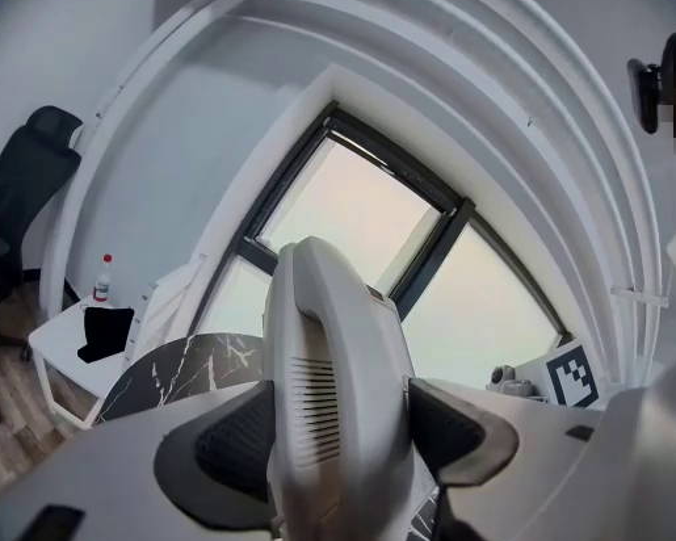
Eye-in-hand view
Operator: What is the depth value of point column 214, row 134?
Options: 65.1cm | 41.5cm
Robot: 65.1cm
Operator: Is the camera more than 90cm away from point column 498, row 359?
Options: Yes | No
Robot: Yes
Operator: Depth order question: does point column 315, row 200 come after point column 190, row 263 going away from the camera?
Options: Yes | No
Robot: Yes
